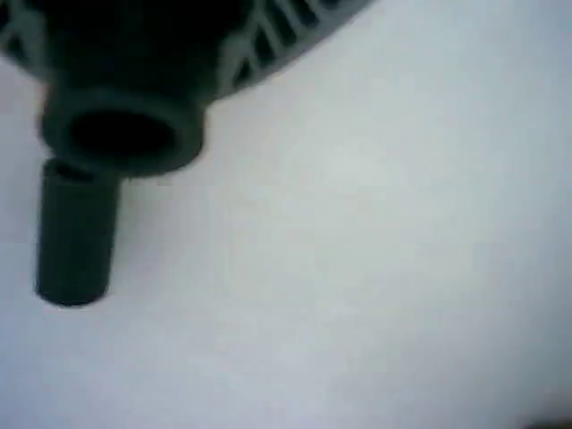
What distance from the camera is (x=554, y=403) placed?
18.2 cm

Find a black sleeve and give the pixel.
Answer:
(75,237)
